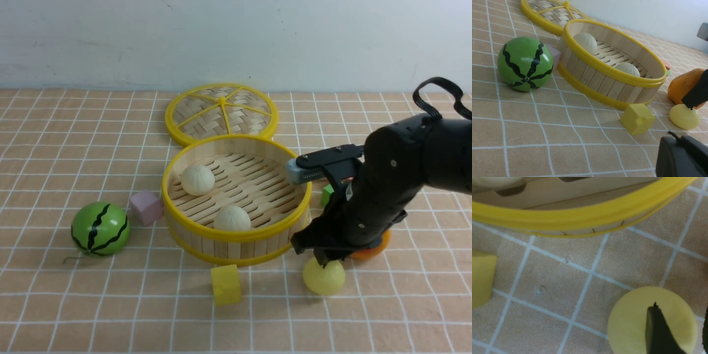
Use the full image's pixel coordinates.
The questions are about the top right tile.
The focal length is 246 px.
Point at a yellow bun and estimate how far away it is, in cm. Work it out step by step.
Pixel: (684, 117)
Edge pixels: (680, 127), (688, 108)
Size in the image = √((688 - 680)² + (127 - 108)²) = 21 px
Physical size ≈ 3.9 cm
Distance = focal length × physical size / size in the image = 246 × 3.9 / 21 = 45.7 cm
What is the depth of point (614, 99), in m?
0.419
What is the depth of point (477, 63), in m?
0.366
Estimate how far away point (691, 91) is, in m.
0.445
